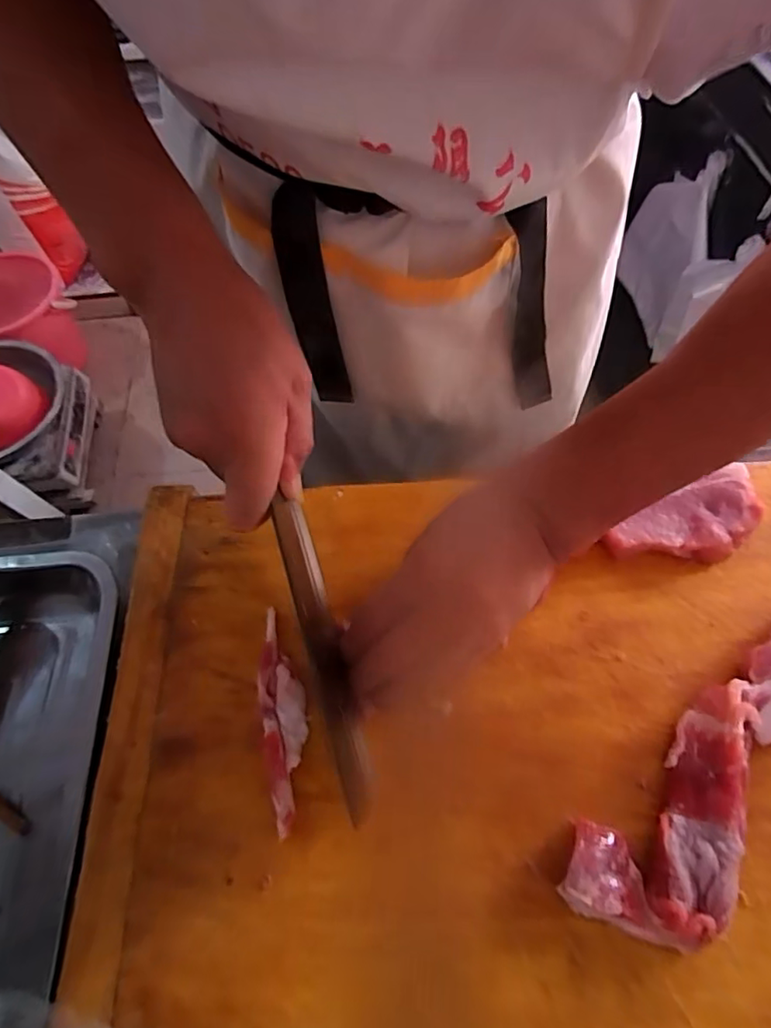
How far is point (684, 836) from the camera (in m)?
0.29
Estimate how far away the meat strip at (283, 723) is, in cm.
33.5
